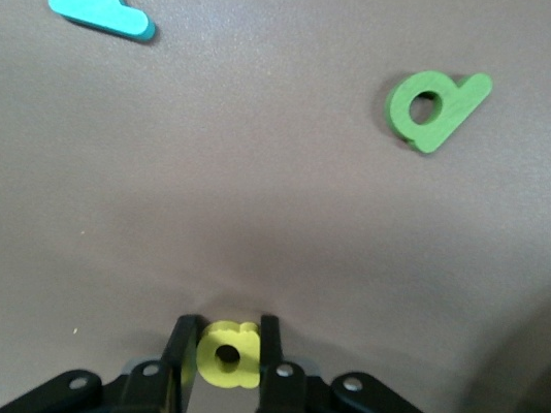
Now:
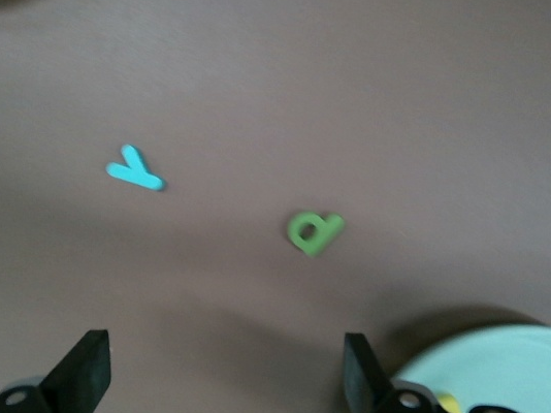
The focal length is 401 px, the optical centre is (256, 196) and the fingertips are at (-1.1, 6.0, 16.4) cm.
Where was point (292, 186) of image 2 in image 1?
[394, 24]
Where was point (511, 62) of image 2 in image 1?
out of view
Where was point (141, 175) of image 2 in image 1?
[112, 10]
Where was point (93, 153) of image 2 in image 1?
out of view
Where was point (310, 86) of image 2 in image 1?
out of view
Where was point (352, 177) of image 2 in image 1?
[507, 2]
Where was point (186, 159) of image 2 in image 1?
out of view
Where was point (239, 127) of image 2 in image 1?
out of view
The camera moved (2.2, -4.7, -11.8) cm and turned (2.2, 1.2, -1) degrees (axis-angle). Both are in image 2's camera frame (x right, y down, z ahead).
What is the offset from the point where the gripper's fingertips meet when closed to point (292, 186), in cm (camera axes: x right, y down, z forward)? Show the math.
Same point in image 1: (394, 24)
Lens distortion: small
Without the rotation = (394, 24) rotated by (-2.2, -1.2, 1) degrees = (385, 45)
Shift in y = 45 - 186 = -141 px
Pixels from centre = 45 - 196 = -151 px
Depth = (focal length * move down - pixels from centre * move ahead) / shift = (401 * (-4.7) - (-151) * (-11.8)) / (-141) = (-1884.7 - 1781.8) / (-141) = -3666.5 / (-141) = 26.0 cm
Right of the camera = (x - centre x) * depth / focal length = (292 - 256) * 26.0 / 401 = 2.3 cm
Down from the camera = (y - centre y) * depth / focal length = (186 - 196) * 26.0 / 401 = -0.6 cm
From the fingertips = (right, down, depth) - fingertips = (2.3, -0.6, 26.0) - (-1.1, 6.0, 16.4) = (3.4, -6.6, 9.6) cm
If I closed now, would that point be between the fingertips? no
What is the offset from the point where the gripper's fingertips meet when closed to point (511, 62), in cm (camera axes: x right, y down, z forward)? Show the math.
Same point in image 1: out of view, so can't triangulate
Depth by eye: about 24.5 cm
Right of the camera: about 15.8 cm
Down from the camera: about -8.3 cm
From the fingertips = (right, down, depth) - fingertips = (15.8, -8.3, 24.5) - (-1.1, 6.0, 16.4) = (16.9, -14.3, 8.1) cm
If I closed now, would that point be between the fingertips? no
